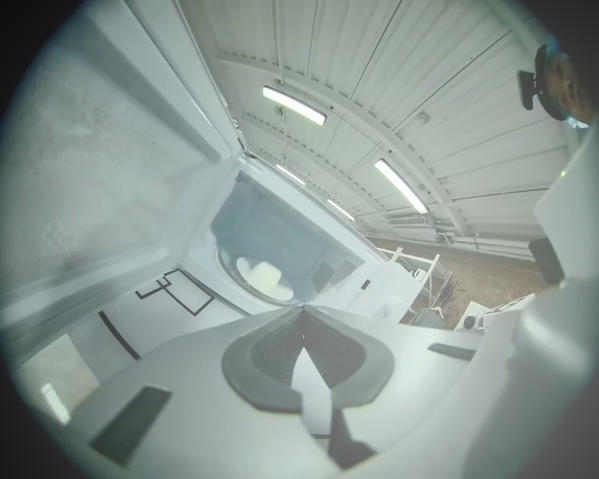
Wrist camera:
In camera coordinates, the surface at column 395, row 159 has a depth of 184 cm.
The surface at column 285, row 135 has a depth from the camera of 297 cm.
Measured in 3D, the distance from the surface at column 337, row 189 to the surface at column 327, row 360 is 410 cm.
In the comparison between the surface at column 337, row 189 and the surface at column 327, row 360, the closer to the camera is the surface at column 327, row 360.
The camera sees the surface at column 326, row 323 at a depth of 8 cm.
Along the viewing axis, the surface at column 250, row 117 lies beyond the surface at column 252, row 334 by 290 cm.
